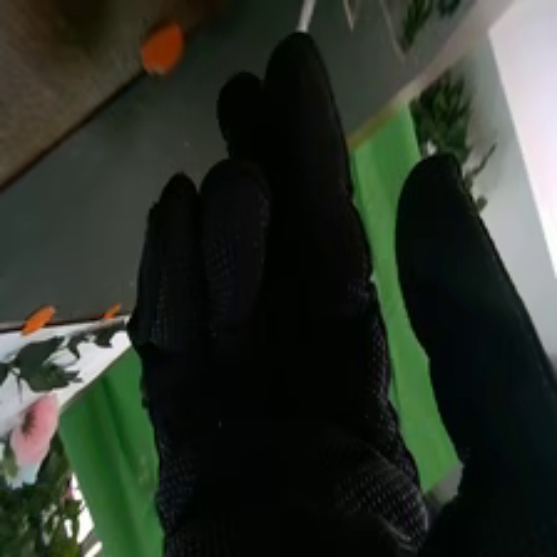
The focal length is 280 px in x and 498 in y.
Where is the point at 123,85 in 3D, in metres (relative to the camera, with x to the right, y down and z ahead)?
(-0.052, -0.035, 0.092)

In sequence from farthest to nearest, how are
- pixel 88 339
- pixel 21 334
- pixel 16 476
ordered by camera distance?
pixel 16 476
pixel 88 339
pixel 21 334

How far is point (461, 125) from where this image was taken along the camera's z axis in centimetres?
183.7

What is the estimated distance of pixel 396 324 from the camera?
4.355ft

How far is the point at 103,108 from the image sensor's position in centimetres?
9.3

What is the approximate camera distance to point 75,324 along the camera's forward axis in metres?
0.212

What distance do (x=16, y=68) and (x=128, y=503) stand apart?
4.915 ft

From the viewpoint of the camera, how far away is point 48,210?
0.110 metres

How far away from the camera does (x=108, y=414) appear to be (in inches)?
50.38

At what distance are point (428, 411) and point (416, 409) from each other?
65 millimetres

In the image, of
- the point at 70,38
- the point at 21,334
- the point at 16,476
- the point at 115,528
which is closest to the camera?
the point at 70,38

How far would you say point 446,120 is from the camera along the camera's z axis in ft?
5.983

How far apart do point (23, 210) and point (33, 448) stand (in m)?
0.272

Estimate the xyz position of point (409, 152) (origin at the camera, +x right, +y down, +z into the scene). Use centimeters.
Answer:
(62.9, -34.2, 137.7)

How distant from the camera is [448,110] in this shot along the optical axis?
1.827 metres

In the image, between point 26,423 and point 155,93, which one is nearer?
point 155,93

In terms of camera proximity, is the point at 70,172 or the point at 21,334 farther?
the point at 21,334

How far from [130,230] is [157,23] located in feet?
0.329

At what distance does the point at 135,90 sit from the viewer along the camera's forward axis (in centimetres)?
9.7

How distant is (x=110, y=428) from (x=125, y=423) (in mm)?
64

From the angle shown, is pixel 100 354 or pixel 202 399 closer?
pixel 202 399

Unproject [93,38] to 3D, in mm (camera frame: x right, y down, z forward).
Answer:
(-50, -36, 74)

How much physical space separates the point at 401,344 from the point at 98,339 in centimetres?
130.3
